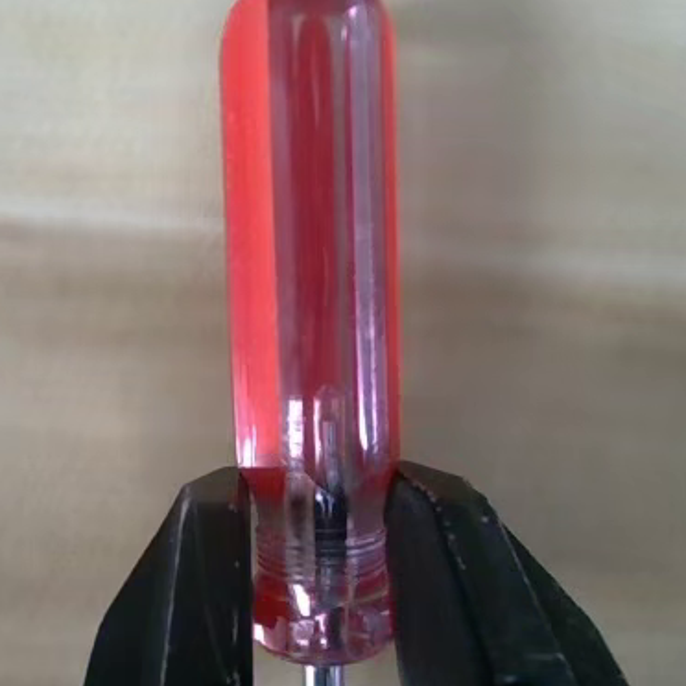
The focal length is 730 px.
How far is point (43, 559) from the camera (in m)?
0.118
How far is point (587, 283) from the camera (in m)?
0.116
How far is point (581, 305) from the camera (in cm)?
11.6
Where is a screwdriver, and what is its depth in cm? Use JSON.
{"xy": [307, 59], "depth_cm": 8.9}
